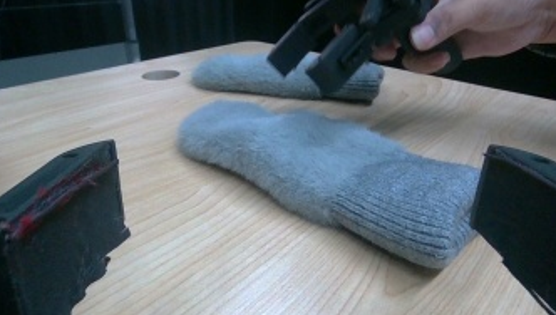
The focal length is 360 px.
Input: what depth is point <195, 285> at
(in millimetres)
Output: 169 mm.
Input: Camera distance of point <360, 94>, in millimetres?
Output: 379 mm.
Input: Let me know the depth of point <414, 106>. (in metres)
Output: 0.386 m.
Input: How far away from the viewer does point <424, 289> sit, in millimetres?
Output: 172 mm.
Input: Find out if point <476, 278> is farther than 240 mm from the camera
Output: No.
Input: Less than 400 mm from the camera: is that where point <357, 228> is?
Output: Yes.
